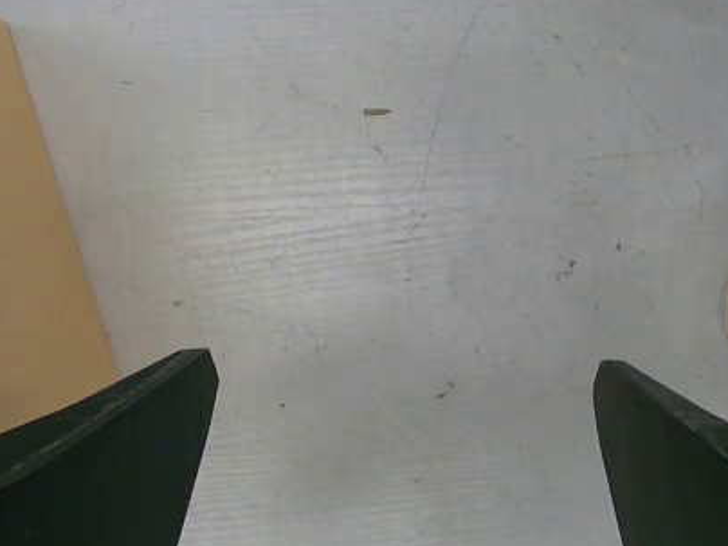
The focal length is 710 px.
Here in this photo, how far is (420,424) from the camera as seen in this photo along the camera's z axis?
322mm

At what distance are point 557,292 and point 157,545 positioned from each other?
238mm

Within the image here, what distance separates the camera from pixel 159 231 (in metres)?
0.324

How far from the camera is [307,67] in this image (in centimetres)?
32.4

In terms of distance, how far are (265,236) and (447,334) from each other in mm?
93

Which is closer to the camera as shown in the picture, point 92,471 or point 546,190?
point 92,471

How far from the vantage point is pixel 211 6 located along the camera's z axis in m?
0.325

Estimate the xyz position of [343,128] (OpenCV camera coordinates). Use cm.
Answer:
(-0.9, -6.5, 32.4)

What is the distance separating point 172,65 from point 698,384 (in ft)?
0.927

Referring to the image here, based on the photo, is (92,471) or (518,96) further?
(518,96)

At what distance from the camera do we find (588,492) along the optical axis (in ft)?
1.053

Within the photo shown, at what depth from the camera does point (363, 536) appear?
322 mm

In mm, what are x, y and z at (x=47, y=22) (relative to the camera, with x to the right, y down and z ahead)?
(-139, -110, 325)

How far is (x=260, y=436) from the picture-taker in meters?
0.323

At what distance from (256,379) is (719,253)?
22.3 centimetres

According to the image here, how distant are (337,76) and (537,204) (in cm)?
10.8

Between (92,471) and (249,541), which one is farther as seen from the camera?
(249,541)

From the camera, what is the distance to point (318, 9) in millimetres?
324

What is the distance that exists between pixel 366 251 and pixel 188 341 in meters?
0.089

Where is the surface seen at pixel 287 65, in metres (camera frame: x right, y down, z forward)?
(-0.034, -0.093, 0.324)

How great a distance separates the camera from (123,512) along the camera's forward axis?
0.361ft
